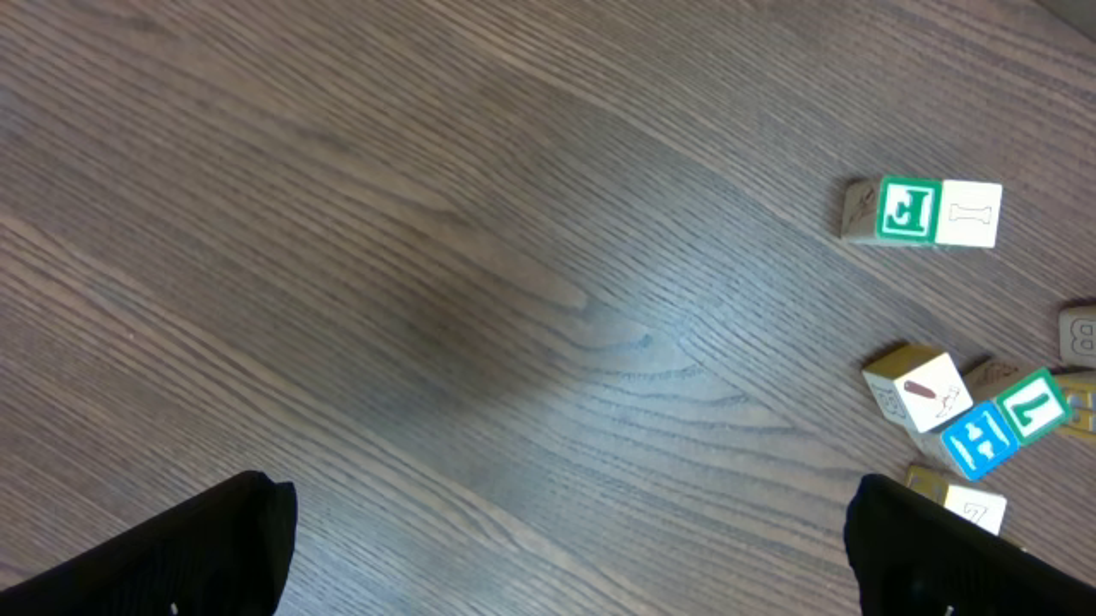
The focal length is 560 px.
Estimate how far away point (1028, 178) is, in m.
0.297
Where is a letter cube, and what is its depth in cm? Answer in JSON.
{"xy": [903, 211], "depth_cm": 26.3}
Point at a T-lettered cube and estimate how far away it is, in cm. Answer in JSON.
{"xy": [915, 382], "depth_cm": 27.0}
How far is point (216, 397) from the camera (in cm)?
29.4
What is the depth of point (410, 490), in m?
0.299
